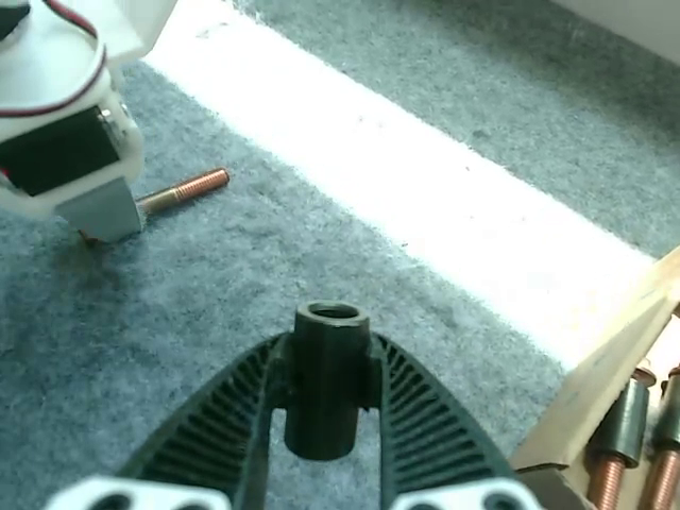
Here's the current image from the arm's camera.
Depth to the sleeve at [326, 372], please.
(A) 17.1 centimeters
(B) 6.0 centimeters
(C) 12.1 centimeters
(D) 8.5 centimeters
(C) 12.1 centimeters

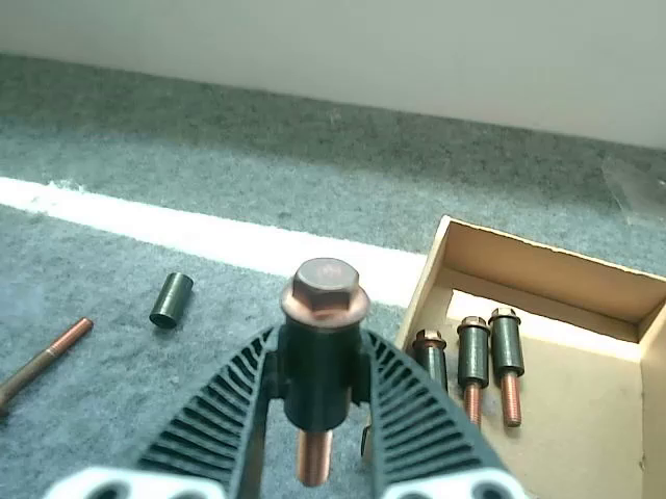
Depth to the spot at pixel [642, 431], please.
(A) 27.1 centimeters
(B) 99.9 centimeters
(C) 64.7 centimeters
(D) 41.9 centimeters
(A) 27.1 centimeters

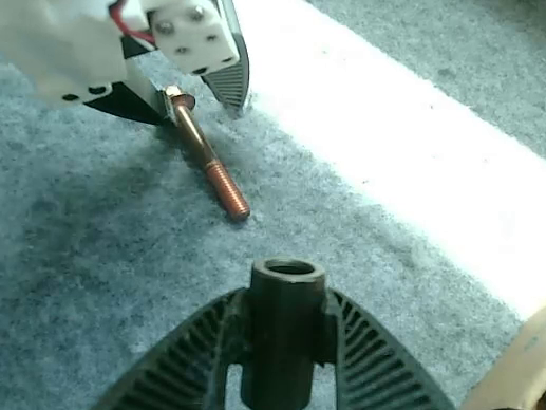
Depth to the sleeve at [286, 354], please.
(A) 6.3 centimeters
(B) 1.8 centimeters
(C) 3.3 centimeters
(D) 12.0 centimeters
(D) 12.0 centimeters

